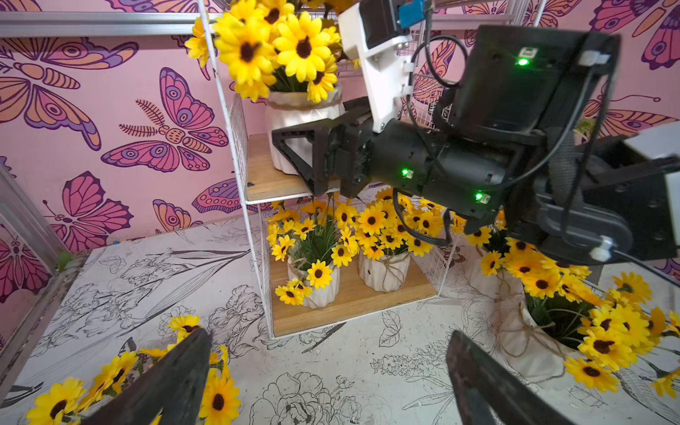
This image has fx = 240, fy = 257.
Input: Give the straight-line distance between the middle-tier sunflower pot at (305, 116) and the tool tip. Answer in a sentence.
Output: The distance from the fingertips to the middle-tier sunflower pot at (305, 116) is 0.206 meters.
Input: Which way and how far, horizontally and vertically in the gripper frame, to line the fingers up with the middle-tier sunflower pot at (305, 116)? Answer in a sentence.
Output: The sideways and vertical offset from the gripper's axis to the middle-tier sunflower pot at (305, 116) is 0.024 meters left and 0.056 meters up.
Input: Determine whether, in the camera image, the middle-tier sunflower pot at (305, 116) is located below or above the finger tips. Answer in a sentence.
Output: In the camera image, the middle-tier sunflower pot at (305, 116) is above the finger tips.
